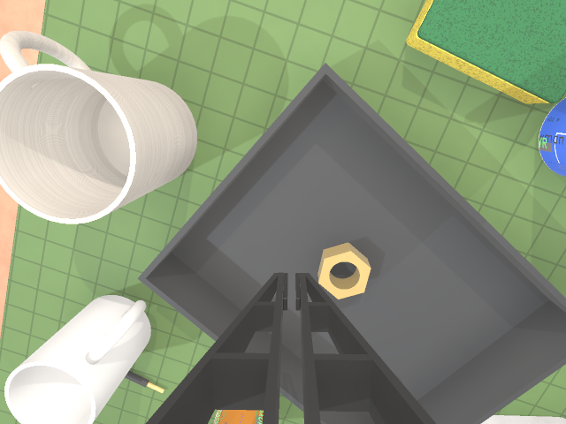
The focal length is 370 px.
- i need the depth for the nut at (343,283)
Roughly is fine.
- 12 inches
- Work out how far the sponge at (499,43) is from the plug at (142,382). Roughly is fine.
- 16 inches
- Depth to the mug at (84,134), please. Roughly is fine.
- 11 inches
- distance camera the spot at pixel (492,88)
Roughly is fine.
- 11 inches
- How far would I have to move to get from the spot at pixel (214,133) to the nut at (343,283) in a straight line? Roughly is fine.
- 7 inches
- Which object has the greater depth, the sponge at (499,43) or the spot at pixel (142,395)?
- the spot at pixel (142,395)
